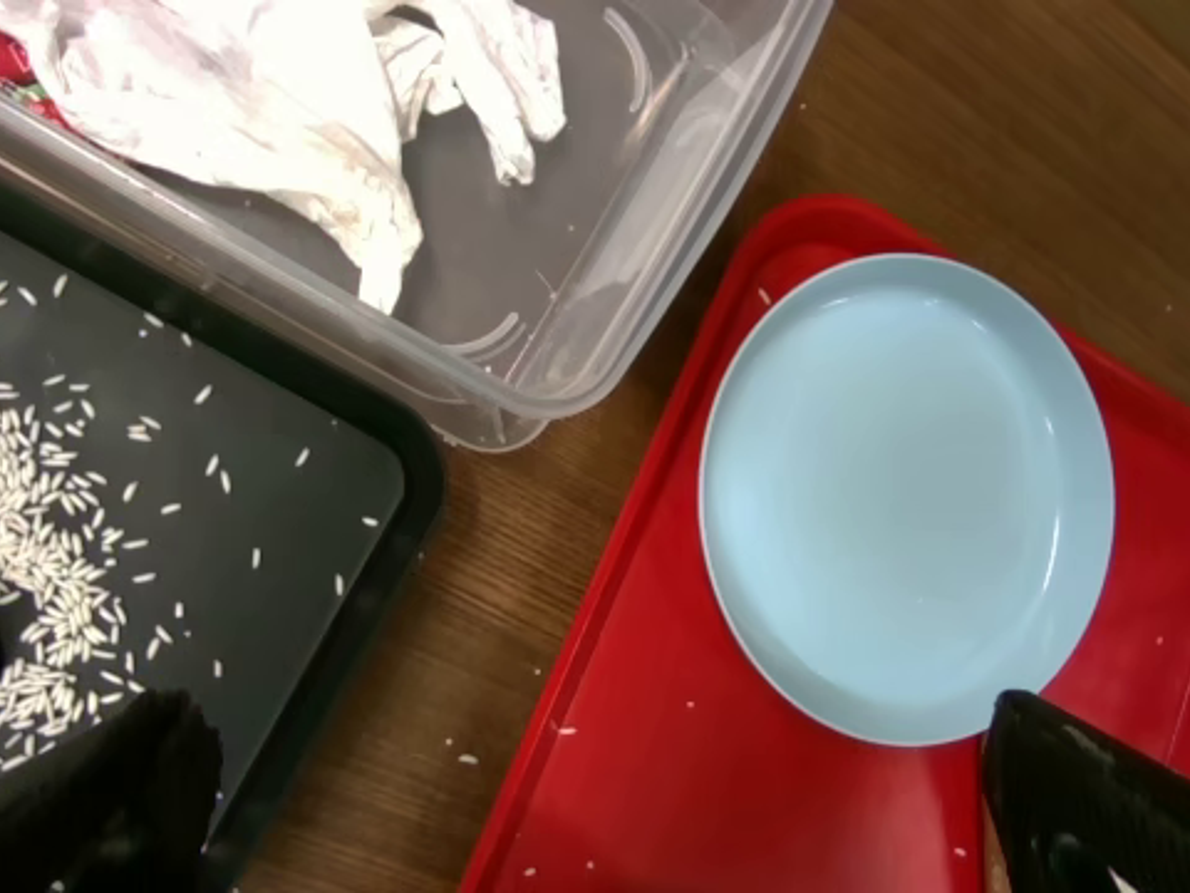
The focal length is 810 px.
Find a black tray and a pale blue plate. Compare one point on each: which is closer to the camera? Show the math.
Black tray: pixel (283, 405), depth ≈ 25.8 cm
Pale blue plate: pixel (906, 475), depth ≈ 32.1 cm
Compare the depths: 25.8 < 32.1
Answer: black tray
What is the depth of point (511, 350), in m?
0.28
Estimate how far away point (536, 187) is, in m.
0.28
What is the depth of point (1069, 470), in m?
0.33
